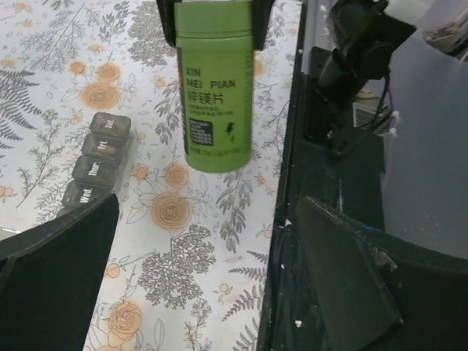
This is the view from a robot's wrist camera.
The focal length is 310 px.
Prompt: how far are the fingertips from the green pill bottle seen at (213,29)? Use centimeters. Use a full sentence.
Response: The distance from the fingertips to the green pill bottle is 9.3 cm.

